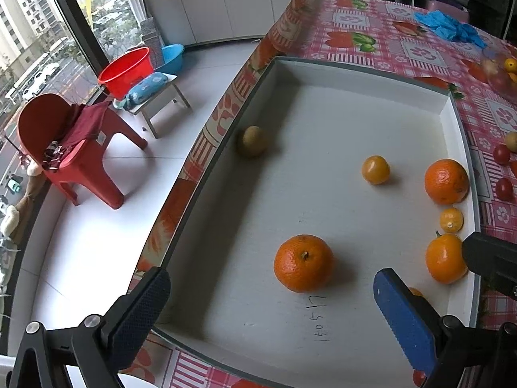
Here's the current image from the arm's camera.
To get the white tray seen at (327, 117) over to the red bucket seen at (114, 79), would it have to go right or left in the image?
left
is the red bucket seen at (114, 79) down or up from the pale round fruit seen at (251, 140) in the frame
up
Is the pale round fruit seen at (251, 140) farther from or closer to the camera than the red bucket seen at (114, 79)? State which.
closer
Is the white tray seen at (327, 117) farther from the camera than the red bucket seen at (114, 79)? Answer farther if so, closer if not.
closer
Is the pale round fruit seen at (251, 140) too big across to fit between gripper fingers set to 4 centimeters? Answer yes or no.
no
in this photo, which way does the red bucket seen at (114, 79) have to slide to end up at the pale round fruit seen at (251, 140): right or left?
right
